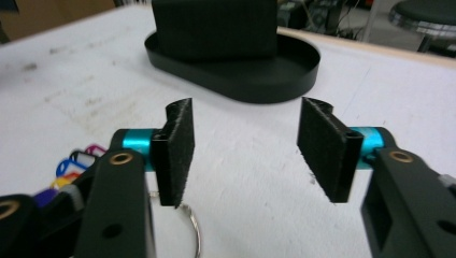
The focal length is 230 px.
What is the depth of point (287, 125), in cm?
25.8
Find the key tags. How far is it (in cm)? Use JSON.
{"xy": [74, 163], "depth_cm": 22.3}
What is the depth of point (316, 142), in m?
0.098
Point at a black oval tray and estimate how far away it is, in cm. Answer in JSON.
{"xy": [242, 89], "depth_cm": 27.9}
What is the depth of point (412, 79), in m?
0.307
